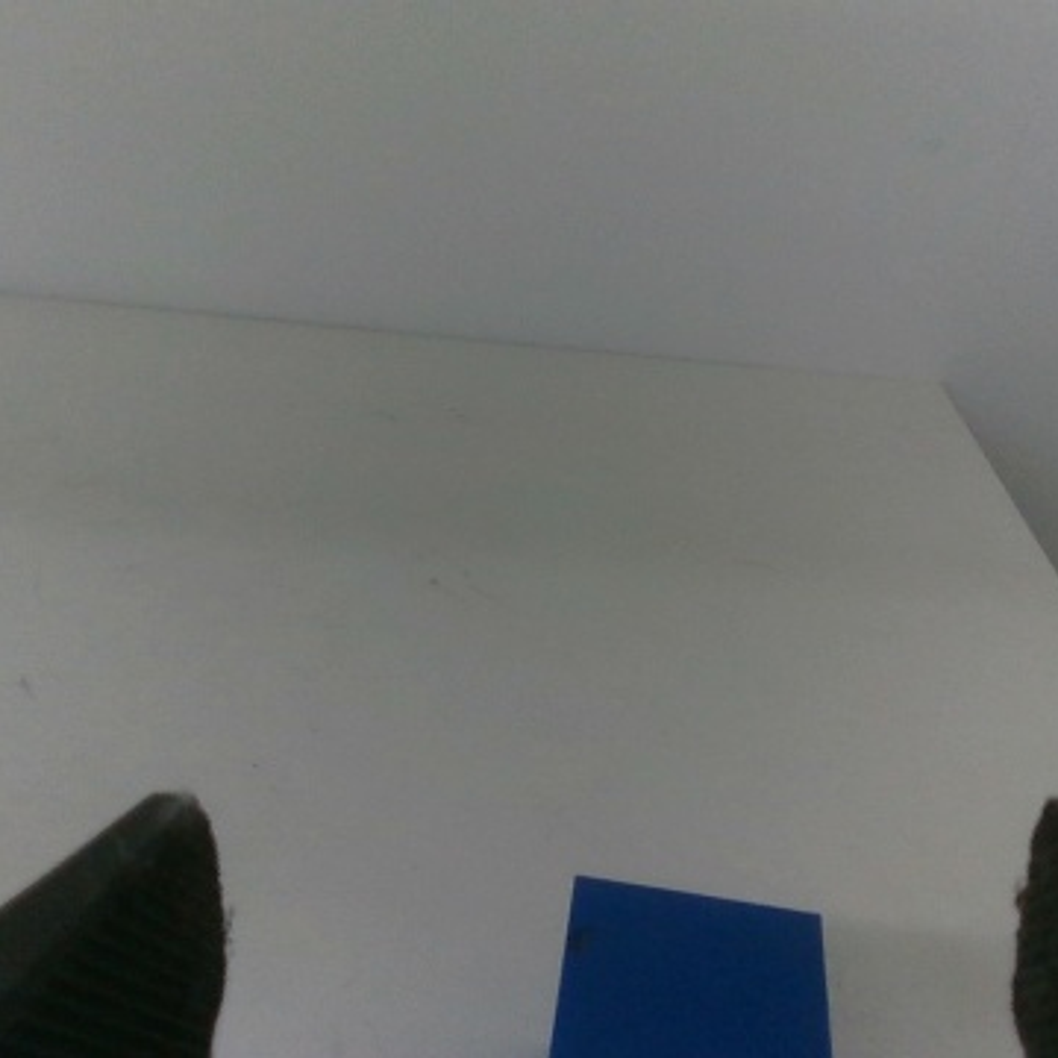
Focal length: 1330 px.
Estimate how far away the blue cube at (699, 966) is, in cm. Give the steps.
Real size ~ 5.0 cm
Edge pixels: (562, 966), (824, 966)
Size in the image = 824 - 562 = 262 px
Distance from the camera = focal length * real size / size in the image = 1330 * 5.0 / 262 = 25.4 cm
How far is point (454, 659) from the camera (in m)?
0.412
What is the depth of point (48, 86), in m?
0.596
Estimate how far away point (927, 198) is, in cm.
62.0
